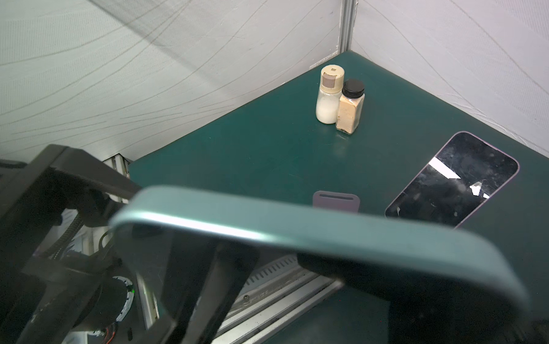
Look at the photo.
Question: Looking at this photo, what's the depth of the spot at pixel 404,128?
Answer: 45.4 centimeters

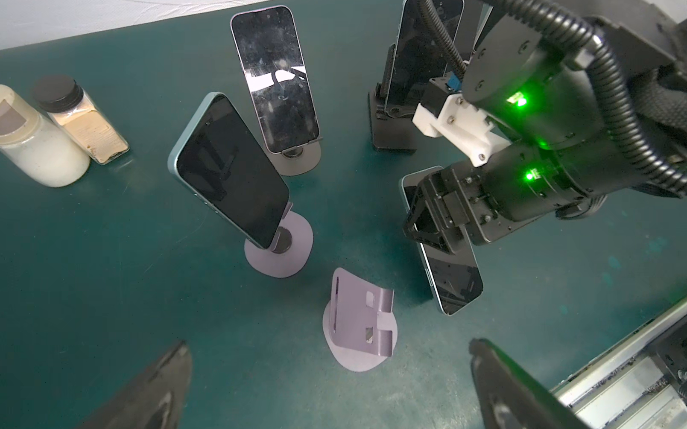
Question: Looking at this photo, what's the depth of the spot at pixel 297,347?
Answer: 32.5 centimeters

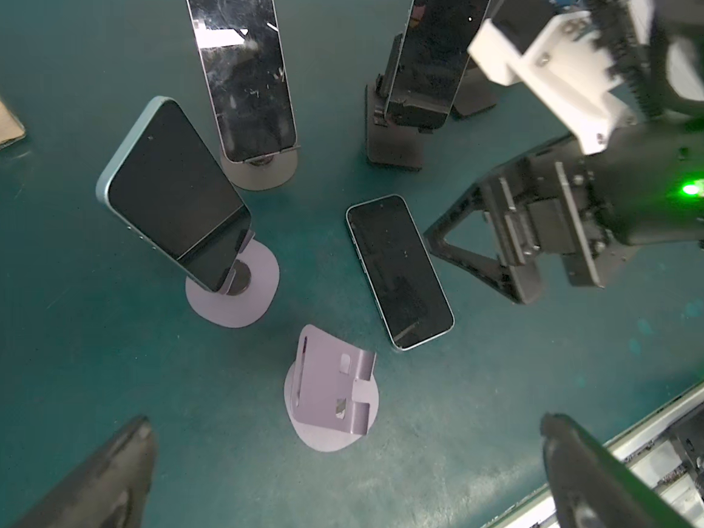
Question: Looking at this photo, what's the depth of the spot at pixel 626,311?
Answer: 48.0 centimeters

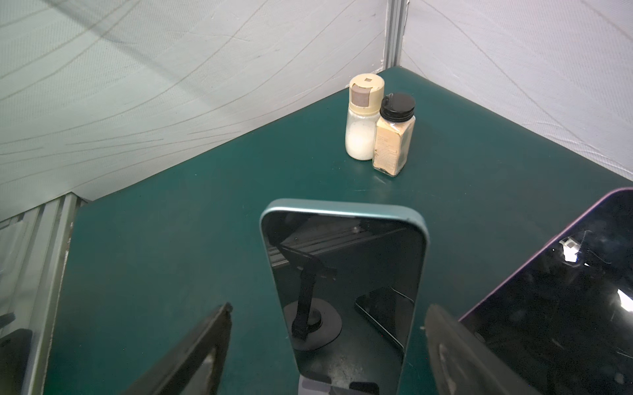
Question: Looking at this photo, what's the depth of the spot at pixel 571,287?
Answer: 13.3 centimeters

